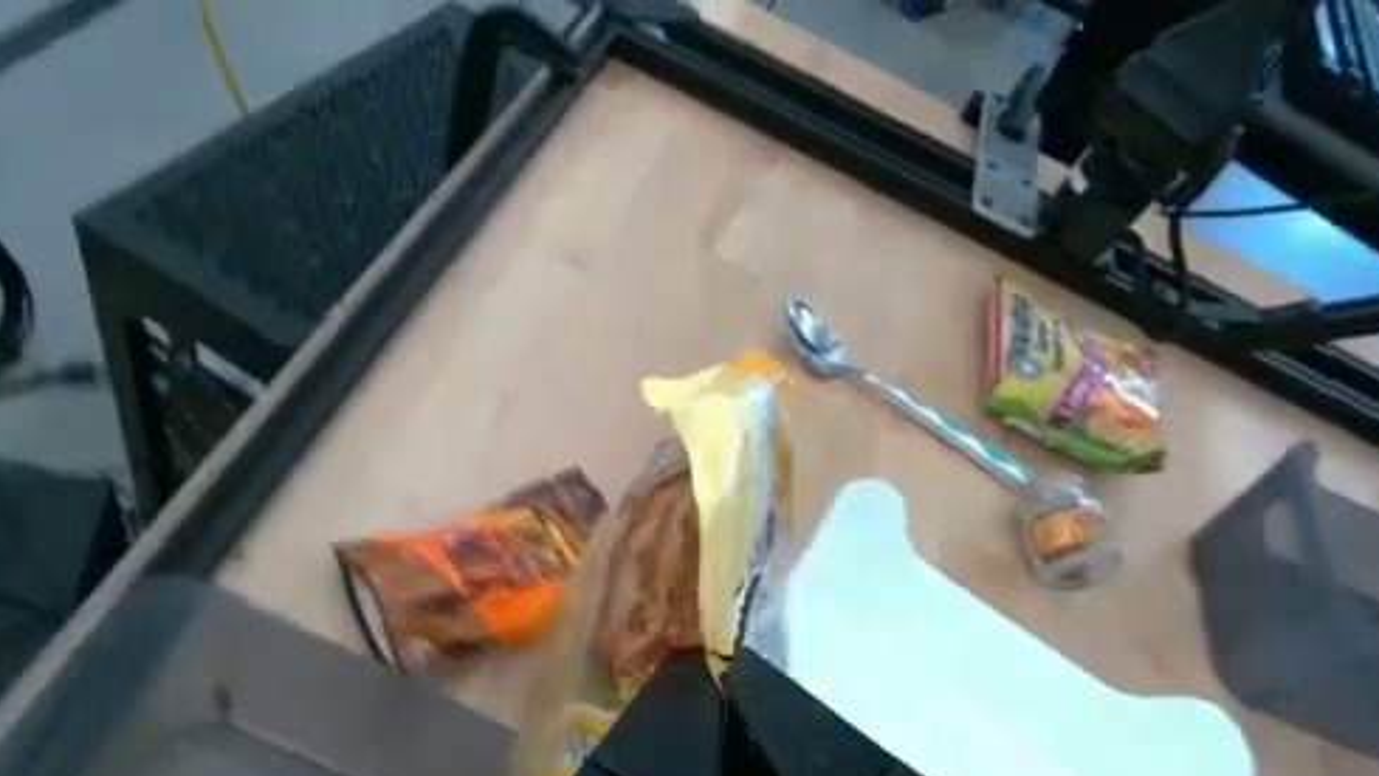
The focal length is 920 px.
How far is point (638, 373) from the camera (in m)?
0.486
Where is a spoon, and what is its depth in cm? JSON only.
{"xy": [819, 342], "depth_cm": 52.8}
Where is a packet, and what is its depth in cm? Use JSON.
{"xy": [1070, 379], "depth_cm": 54.1}
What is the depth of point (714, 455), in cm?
11.4
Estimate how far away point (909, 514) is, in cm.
49.1
